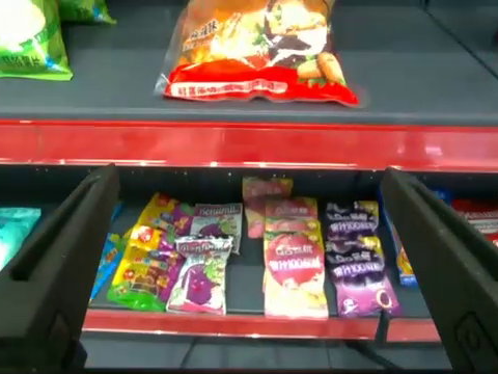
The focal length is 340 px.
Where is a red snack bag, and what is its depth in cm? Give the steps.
Position in the image: (258, 46)
Opposite edges: (169, 47), (335, 52)
Apparent size = sqrt((335 - 169)^2 + (52 - 47)^2) = 166 px
Physical size: about 15.6 cm
Distance from the camera = focal length * physical size / apparent size = 340 * 15.6 / 166 = 32.0 cm
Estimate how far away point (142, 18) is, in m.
0.461
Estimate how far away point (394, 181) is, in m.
0.122
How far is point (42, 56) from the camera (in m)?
0.337
